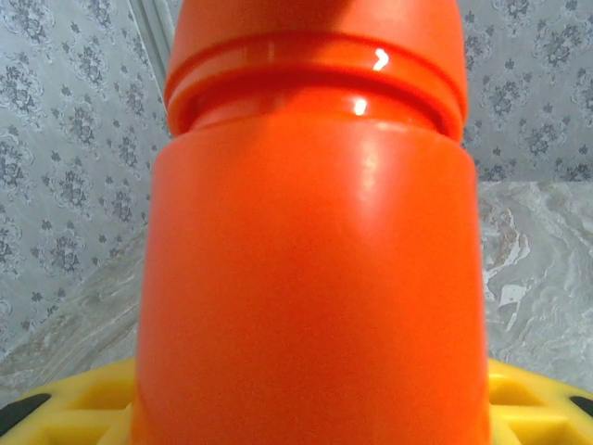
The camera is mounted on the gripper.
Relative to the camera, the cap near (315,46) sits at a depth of 5 cm.
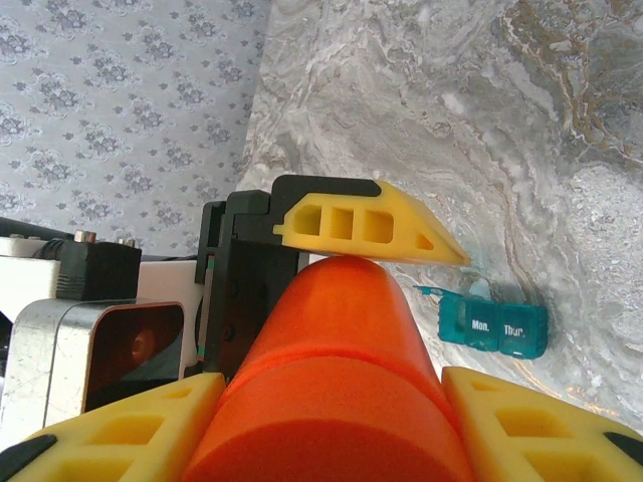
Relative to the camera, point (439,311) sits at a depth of 35 cm.
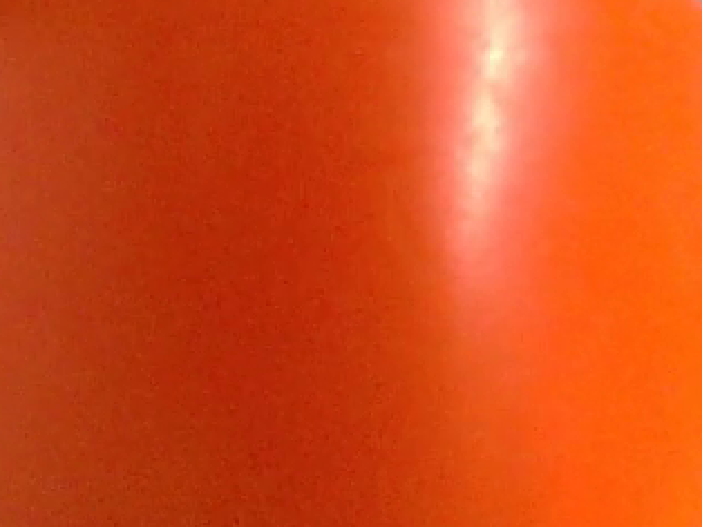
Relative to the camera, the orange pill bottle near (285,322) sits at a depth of 5 cm.
